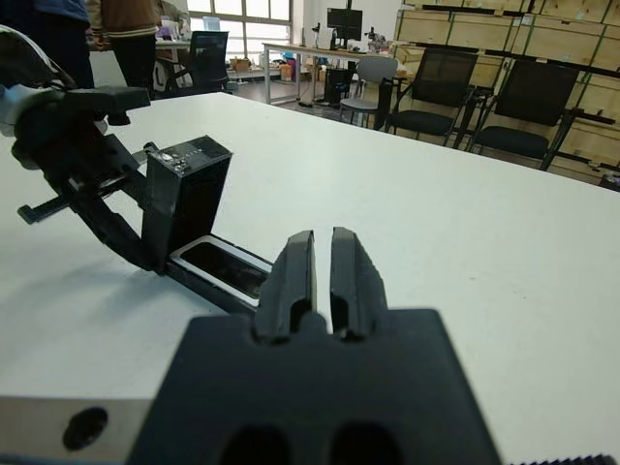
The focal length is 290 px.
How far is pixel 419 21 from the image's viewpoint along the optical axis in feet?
7.476

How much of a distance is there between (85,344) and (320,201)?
0.278 m

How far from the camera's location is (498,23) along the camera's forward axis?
78.50 inches

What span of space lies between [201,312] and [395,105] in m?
2.359

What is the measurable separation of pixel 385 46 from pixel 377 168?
302.5 cm

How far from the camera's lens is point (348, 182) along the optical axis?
432 mm

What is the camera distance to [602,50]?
1.677 m

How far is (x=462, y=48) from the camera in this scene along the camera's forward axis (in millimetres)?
2191

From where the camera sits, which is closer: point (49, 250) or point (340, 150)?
point (49, 250)

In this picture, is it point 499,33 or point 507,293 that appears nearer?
point 507,293

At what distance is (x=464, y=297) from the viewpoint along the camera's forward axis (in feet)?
0.840

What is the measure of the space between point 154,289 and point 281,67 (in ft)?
14.474

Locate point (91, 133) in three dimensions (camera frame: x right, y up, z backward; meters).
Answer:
(-0.172, 0.087, -0.214)

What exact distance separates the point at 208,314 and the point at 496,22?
2.775 m

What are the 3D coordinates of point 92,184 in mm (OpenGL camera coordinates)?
(-165, 46, -207)

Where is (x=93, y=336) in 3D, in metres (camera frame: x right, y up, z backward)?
(-0.160, -0.062, -0.201)

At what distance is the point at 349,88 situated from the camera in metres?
3.179

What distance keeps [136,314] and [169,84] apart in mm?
2515

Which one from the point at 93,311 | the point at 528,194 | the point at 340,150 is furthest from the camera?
the point at 340,150

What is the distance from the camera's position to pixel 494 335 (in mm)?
225

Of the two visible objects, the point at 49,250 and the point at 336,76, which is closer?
the point at 49,250

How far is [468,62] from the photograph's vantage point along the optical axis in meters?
2.030

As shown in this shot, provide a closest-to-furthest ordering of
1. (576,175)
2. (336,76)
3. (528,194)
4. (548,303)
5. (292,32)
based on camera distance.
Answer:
(548,303), (528,194), (576,175), (336,76), (292,32)
